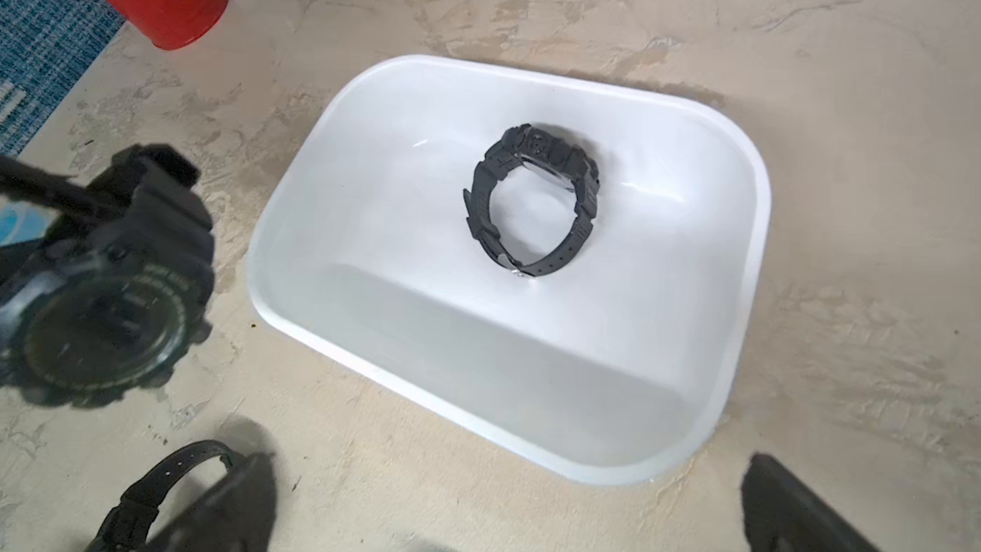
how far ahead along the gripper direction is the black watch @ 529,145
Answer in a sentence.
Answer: Along the tool axis, the black watch @ 529,145 sits beyond the tool tip by 193 mm.
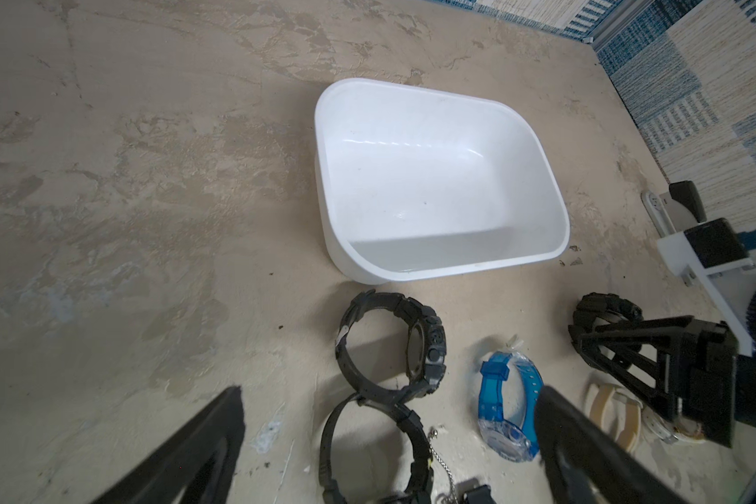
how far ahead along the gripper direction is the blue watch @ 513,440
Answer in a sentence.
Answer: Along the tool axis, the blue watch @ 513,440 sits beyond the tool tip by 70 mm.
